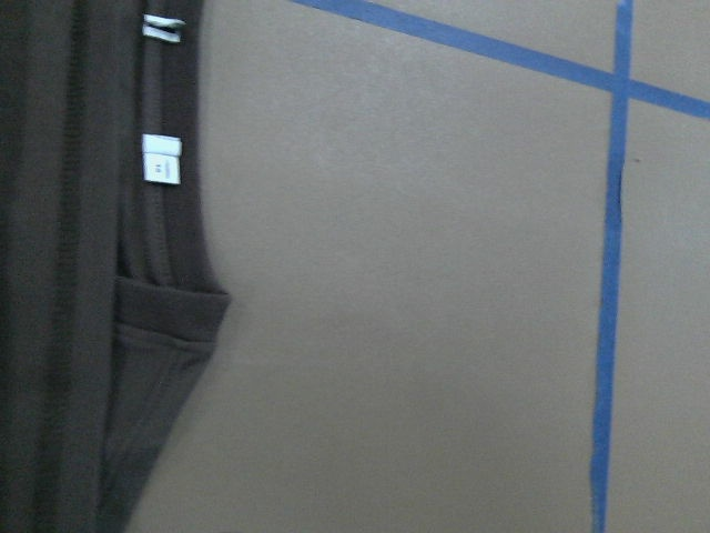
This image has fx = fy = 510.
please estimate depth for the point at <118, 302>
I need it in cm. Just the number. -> 19.3
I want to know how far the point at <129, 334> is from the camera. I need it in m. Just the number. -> 0.192
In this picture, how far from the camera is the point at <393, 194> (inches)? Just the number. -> 8.9
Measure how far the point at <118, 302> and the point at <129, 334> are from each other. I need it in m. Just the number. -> 0.013
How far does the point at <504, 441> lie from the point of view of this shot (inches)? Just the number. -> 8.9
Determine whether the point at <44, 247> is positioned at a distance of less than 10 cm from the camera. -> nope
